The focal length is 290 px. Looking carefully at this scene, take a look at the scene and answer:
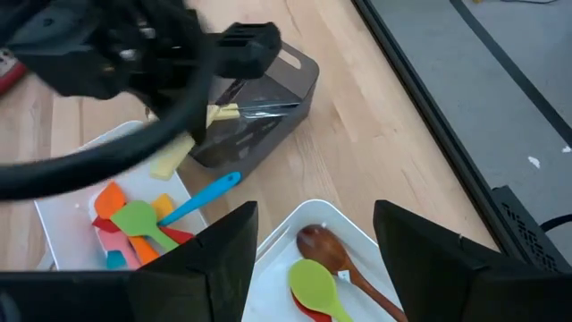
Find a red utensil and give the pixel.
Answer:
(320, 317)

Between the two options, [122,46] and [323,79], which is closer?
[122,46]

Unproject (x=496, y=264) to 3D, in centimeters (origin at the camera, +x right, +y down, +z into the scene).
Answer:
(4.4, 2.1, 6.0)

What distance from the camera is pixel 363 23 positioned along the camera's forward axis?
1.677ft

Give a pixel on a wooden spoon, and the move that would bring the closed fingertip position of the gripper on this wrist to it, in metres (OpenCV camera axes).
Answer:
(335,255), offset (0.042, 0.082, 0.208)

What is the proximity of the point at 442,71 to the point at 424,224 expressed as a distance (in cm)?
169.5

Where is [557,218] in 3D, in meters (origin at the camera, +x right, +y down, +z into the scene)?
(1.024, 0.208, 1.085)

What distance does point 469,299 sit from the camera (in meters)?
0.058

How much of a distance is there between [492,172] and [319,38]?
1147mm

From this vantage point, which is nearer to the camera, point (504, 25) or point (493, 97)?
point (493, 97)

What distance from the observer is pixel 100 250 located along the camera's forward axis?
350mm

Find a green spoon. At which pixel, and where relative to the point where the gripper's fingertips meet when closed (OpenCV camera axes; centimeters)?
[318,282], offset (2.2, 10.5, 19.3)

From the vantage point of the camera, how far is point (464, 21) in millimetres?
1658

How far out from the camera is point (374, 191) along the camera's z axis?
1.234ft

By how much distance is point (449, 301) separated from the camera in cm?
6.5

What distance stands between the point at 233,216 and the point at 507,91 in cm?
177.9

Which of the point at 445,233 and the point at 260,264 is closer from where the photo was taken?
the point at 445,233

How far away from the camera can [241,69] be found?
175 mm

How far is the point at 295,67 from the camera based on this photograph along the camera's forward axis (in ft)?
1.340

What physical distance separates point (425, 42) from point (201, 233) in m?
1.849
